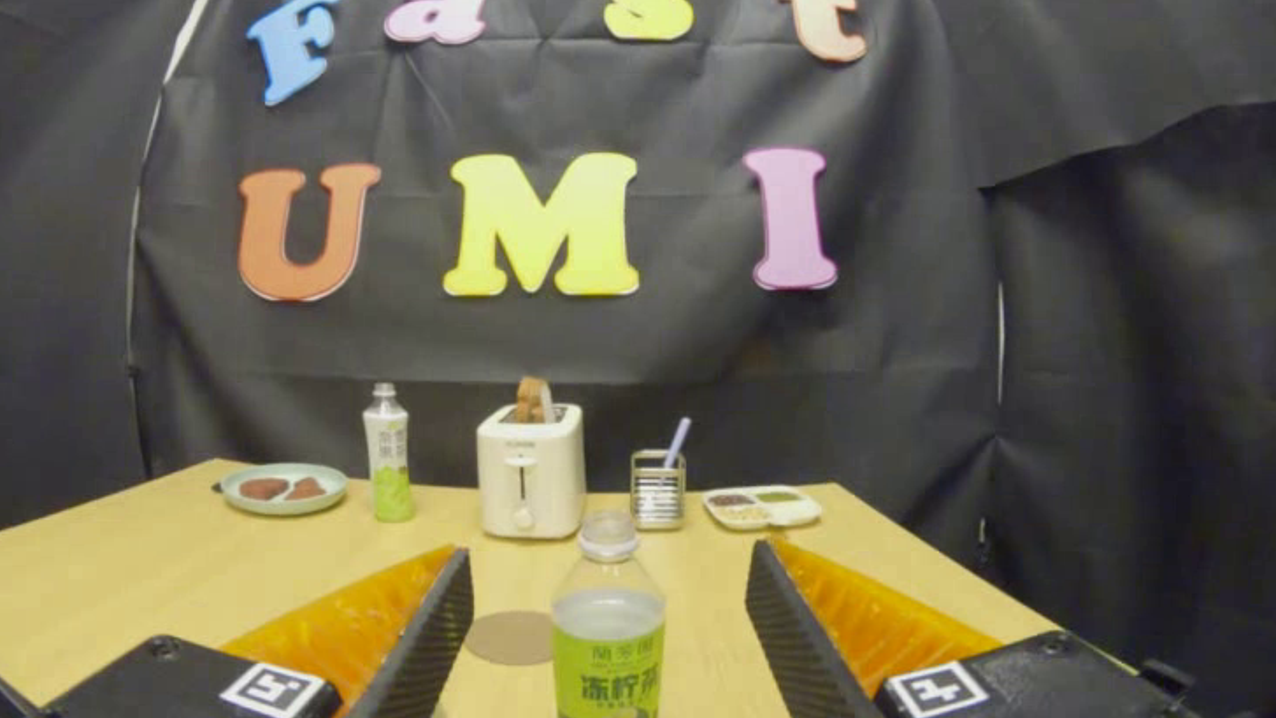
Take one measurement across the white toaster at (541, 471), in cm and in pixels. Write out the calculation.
Physical span ≈ 12.1 cm
Edges: (478, 473), (584, 470)
Span in pixels = √((584 - 478)² + (473 - 470)²) = 106 px
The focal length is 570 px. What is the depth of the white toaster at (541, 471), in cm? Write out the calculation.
Distance = focal length × physical span / span in pixels = 570 × 12.1 / 106 = 65.1 cm
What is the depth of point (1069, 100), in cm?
65.2
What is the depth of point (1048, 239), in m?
0.77
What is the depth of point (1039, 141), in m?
0.75
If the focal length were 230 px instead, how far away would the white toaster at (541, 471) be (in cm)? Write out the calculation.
Distance = focal length × physical span / span in pixels = 230 × 12.1 / 106 = 26.3 cm
